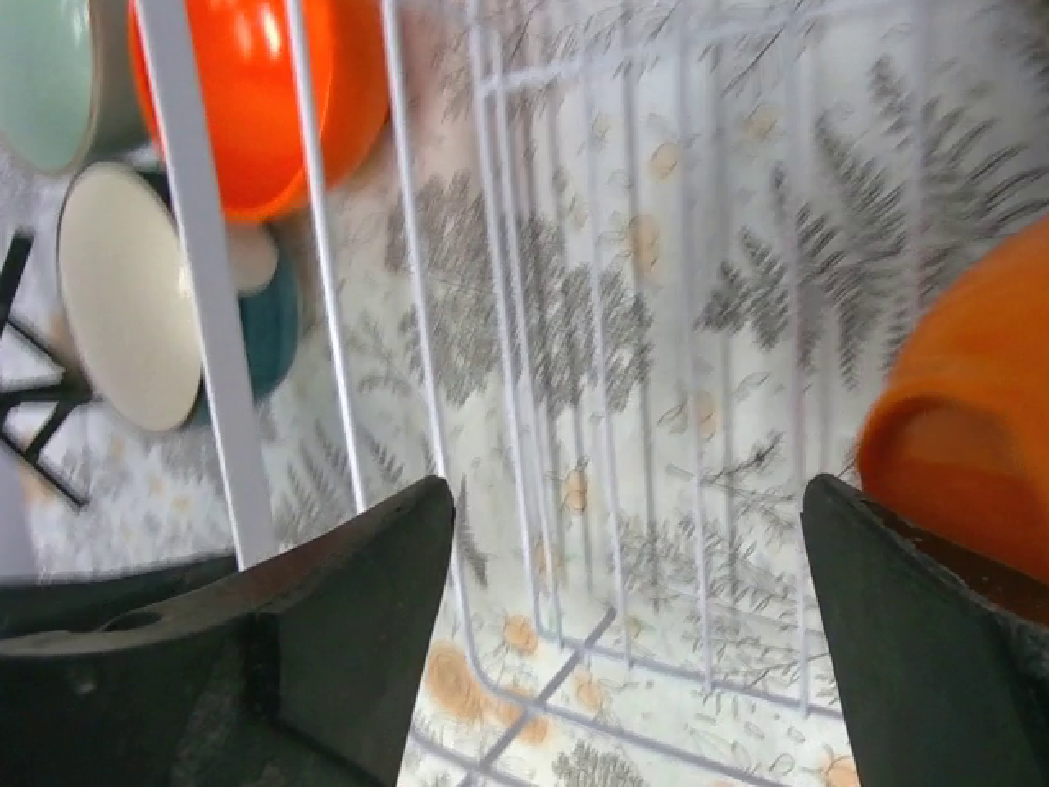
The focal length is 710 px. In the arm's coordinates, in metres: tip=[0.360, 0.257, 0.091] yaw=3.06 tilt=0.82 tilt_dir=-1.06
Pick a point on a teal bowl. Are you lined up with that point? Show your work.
Teal bowl: pixel (120, 261)
Spot straight below the gripper: (772, 407)
Error right in the image ≈ -0.252 m
Error up in the image ≈ 0.045 m
Image right, in the arm's axes = (cos(yaw), sin(yaw)) = (cos(3.06), sin(3.06)) = (-0.997, 0.082)
Image up, in the arm's axes = (-sin(yaw), cos(yaw)) = (-0.082, -0.997)
Move = error right × image right + error up × image up = -0.252 × (-0.997, 0.082) + 0.045 × (-0.082, -0.997) = (0.248, -0.066) m
Goal = tip + move = (0.360, 0.257) + (0.248, -0.066) = (0.608, 0.191) m
Length of the move = √(0.248² + (-0.066)²) = 0.257 m
Lined up (within 0.02 m)? 0.257 ≥ 0.02, so no
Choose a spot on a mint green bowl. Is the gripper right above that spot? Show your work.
Mint green bowl: pixel (43, 45)
Spot straight below the gripper: (772, 407)
Error right in the image ≈ -0.316 m
Error up in the image ≈ 0.136 m
Image right, in the arm's axes = (cos(yaw), sin(yaw)) = (cos(3.06), sin(3.06)) = (-0.997, 0.082)
Image up, in the arm's axes = (-sin(yaw), cos(yaw)) = (-0.082, -0.997)
Move = error right × image right + error up × image up = -0.316 × (-0.997, 0.082) + 0.136 × (-0.082, -0.997) = (0.304, -0.162) m
Goal = tip + move = (0.360, 0.257) + (0.304, -0.162) = (0.664, 0.095) m
Length of the move = √(0.304² + (-0.162)²) = 0.344 m
Lined up (within 0.02 m)? 0.344 ≥ 0.02, so no
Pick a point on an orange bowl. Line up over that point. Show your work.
Orange bowl: pixel (249, 40)
Spot straight below the gripper: (772, 407)
Error right in the image ≈ -0.190 m
Error up in the image ≈ 0.124 m
Image right, in the arm's axes = (cos(yaw), sin(yaw)) = (cos(3.06), sin(3.06)) = (-0.997, 0.082)
Image up, in the arm's axes = (-sin(yaw), cos(yaw)) = (-0.082, -0.997)
Move = error right × image right + error up × image up = -0.190 × (-0.997, 0.082) + 0.124 × (-0.082, -0.997) = (0.179, -0.139) m
Goal = tip + move = (0.360, 0.257) + (0.179, -0.139) = (0.539, 0.118) m
Length of the move = √(0.179² + (-0.139)²) = 0.227 m
Already lined up (within 0.02 m)? 0.227 ≥ 0.02, so no
